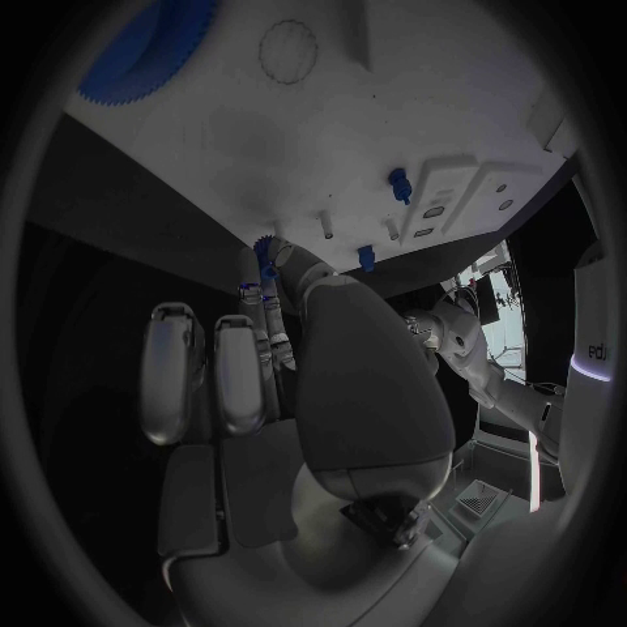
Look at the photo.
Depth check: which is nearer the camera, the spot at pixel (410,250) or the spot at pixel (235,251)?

The spot at pixel (235,251).

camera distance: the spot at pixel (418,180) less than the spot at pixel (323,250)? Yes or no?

Yes.

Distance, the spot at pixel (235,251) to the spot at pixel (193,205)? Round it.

3 inches.

